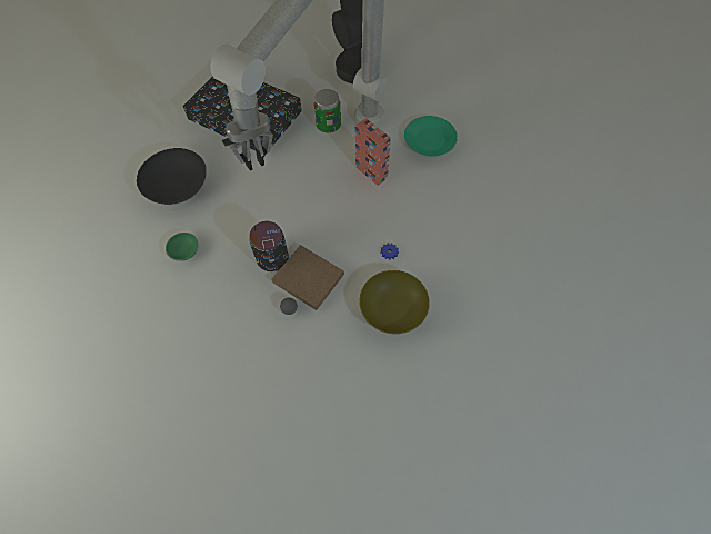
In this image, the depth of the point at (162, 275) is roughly 1.35 metres.
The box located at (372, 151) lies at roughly 1.38 metres from the camera.
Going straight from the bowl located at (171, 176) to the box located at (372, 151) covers 0.59 metres.
